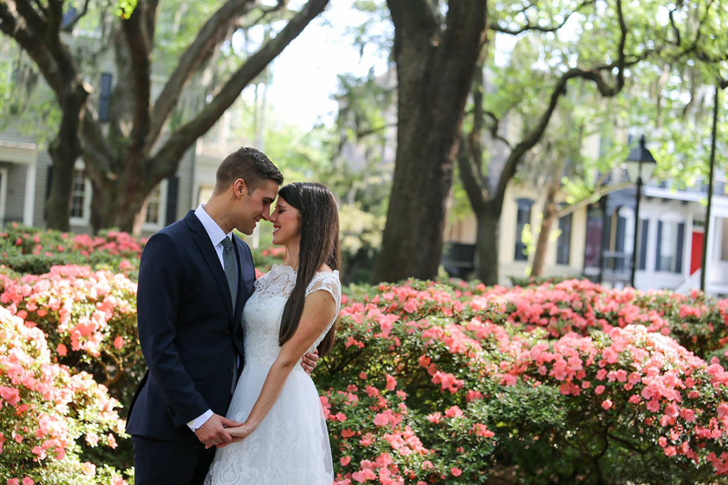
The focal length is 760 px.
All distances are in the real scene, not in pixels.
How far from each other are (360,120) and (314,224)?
53.9 feet

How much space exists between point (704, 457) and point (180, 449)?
3.40 m

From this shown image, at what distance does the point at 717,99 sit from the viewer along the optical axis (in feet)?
55.1

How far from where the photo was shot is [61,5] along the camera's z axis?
11383mm

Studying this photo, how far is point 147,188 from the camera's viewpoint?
13.0 m

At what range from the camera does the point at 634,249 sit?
49.8 ft

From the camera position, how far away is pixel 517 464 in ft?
20.3

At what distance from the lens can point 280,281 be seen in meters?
3.52

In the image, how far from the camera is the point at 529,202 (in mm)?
34344

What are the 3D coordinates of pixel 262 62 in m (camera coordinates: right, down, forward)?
(-1.63, -2.89, 12.13)

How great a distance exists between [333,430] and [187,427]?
4.86 ft

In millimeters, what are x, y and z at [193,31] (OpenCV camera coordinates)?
(-5065, -6271, 22406)

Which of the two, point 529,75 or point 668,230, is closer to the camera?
point 529,75

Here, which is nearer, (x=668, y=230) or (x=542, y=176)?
(x=542, y=176)

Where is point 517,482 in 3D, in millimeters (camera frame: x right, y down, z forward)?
(1193, 1868, 5883)

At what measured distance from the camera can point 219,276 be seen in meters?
3.32

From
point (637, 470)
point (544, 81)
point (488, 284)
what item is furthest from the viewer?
point (544, 81)

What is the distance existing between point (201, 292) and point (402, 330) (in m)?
2.20

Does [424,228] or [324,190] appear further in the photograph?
[424,228]

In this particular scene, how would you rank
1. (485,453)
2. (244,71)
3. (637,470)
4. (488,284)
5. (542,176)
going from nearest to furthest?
(485,453) < (637,470) < (244,71) < (488,284) < (542,176)

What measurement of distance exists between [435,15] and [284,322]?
7598 millimetres

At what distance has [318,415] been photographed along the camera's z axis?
3500mm

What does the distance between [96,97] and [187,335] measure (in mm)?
20519
